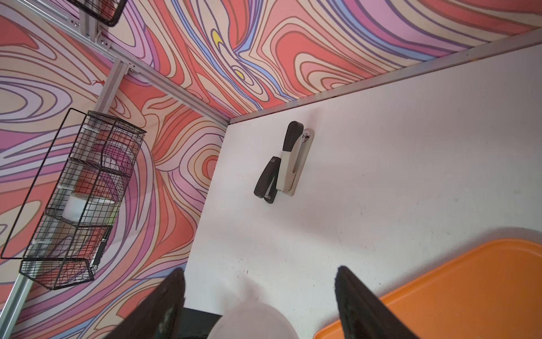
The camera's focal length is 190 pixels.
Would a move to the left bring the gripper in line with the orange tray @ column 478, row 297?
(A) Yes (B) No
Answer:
(B) No
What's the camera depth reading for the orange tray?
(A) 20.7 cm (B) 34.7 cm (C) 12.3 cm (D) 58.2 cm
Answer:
(A) 20.7 cm
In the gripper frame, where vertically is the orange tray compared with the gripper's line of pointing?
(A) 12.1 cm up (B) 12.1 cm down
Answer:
(B) 12.1 cm down
